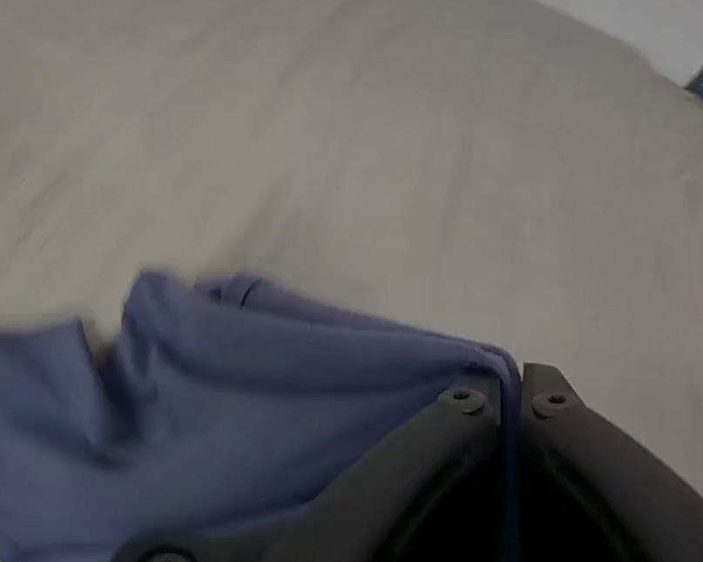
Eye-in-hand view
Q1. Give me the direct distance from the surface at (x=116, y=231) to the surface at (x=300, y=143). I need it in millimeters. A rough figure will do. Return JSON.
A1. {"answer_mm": 178}

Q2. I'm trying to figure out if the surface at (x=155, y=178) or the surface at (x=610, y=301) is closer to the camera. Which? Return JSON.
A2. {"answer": "surface at (x=155, y=178)"}

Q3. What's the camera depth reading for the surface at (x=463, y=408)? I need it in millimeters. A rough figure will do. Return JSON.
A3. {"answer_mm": 95}

